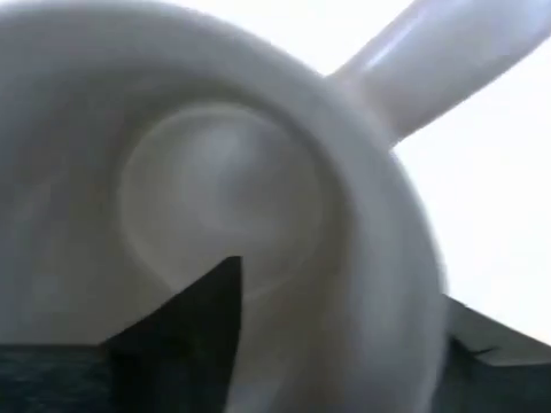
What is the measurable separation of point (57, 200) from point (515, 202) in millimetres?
178

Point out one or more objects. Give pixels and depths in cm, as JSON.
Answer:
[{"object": "pale mug", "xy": [172, 196], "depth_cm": 15.2}]

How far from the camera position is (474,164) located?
6.00 inches

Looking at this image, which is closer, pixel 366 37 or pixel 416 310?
pixel 416 310

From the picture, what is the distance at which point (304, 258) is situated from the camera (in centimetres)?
15.3

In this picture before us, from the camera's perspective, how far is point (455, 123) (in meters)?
0.148

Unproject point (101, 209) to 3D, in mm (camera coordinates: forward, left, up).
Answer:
(145, 70, -1)

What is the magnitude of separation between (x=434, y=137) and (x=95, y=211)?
0.137m

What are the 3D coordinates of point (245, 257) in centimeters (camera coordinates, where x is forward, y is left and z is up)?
(15.7, 1.3, -2.2)

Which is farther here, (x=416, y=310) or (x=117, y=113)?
(x=117, y=113)

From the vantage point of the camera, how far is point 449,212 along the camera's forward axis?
0.158 meters

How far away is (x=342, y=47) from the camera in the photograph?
5.62 inches

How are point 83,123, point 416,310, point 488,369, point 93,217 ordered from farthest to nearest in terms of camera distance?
point 93,217
point 83,123
point 416,310
point 488,369

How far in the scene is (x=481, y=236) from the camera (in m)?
0.160

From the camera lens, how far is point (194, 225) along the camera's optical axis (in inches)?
6.11

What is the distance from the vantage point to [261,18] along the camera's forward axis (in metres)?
0.141

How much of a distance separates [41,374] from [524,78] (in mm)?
172
